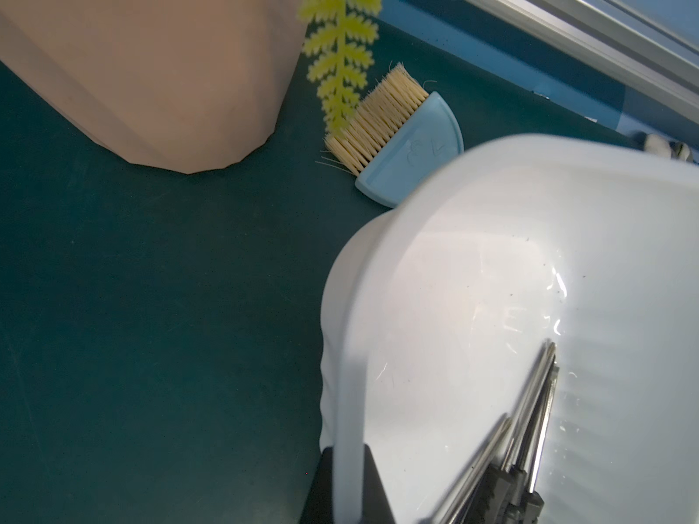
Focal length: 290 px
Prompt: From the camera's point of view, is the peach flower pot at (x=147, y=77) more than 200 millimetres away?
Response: nope

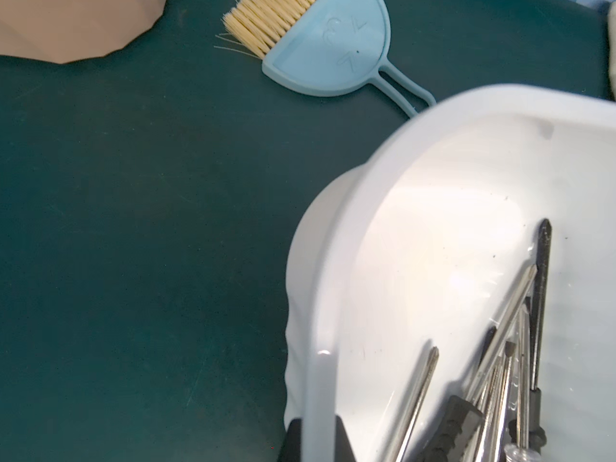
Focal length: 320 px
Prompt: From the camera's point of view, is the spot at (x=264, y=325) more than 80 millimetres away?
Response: yep

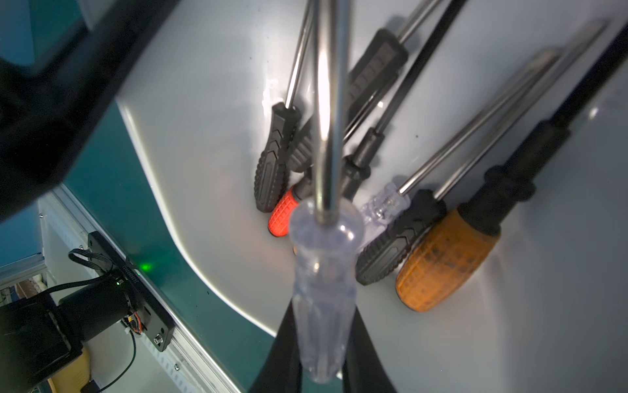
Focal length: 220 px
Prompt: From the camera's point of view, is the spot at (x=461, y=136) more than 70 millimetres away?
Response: yep

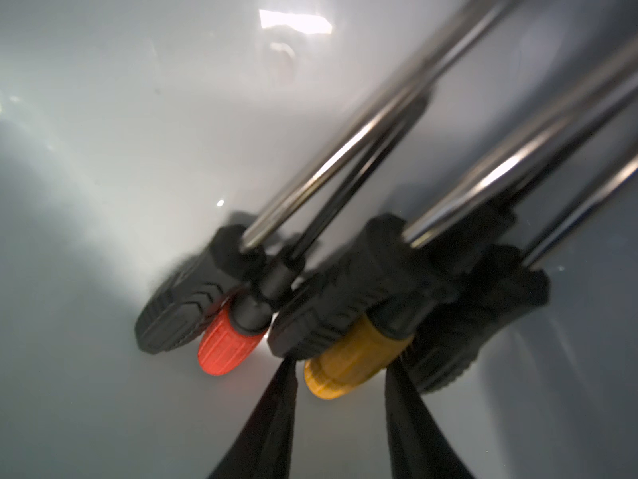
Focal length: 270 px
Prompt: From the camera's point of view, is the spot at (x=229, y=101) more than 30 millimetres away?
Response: yep

